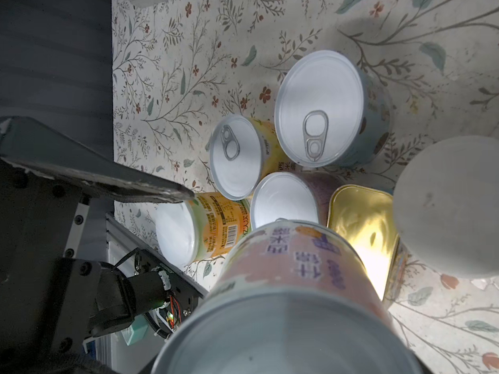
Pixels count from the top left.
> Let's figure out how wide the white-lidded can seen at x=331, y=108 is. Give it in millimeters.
88 millimeters
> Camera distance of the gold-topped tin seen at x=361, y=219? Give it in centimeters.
19.3 centimeters
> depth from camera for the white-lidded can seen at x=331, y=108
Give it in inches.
7.3 inches
